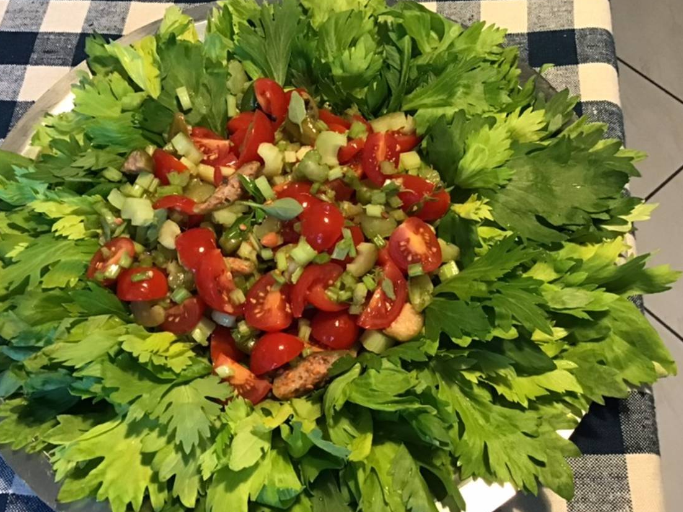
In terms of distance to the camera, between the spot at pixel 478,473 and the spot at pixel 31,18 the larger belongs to the spot at pixel 31,18.
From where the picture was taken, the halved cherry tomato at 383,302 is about 48.7 centimeters away.
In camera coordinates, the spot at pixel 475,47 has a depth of 54.1 centimeters.
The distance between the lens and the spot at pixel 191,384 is 48.3 centimeters.
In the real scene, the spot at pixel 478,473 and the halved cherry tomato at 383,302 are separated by 8.9 centimeters, point to point.
